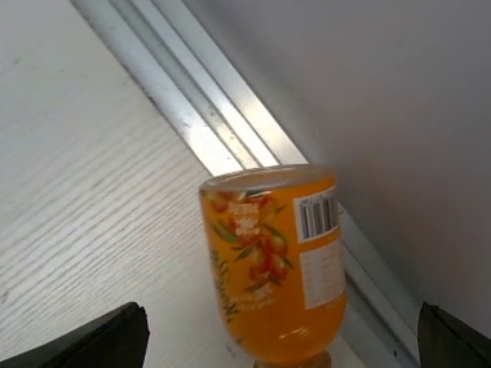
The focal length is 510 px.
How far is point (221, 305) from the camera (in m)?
0.237
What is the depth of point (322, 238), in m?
0.221
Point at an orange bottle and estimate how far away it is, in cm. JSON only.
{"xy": [271, 217], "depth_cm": 21.0}
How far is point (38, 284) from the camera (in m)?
0.264
